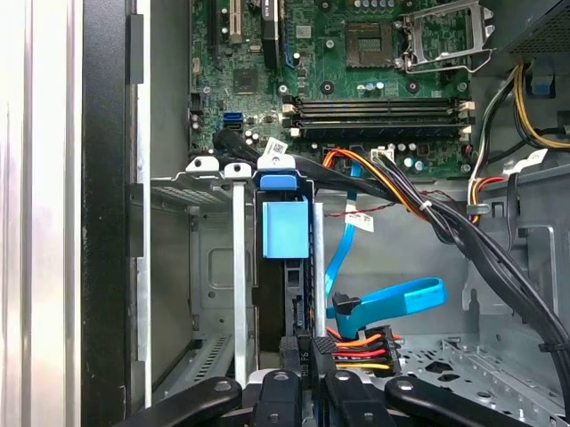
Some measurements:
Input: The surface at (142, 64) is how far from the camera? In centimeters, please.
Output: 15.4
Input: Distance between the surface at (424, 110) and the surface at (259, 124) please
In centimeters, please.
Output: 14.1
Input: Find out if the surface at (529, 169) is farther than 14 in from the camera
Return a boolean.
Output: False
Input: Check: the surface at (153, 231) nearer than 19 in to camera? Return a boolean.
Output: True
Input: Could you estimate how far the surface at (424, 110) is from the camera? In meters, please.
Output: 0.298
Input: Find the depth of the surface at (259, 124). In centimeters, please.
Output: 30.6
